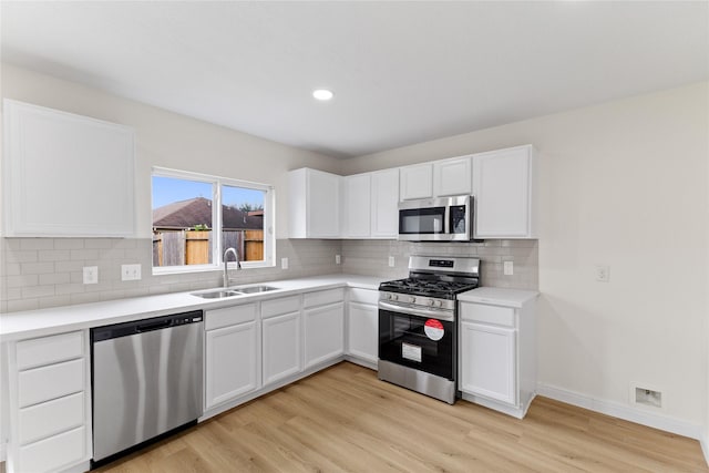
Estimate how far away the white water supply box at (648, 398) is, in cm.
254.7
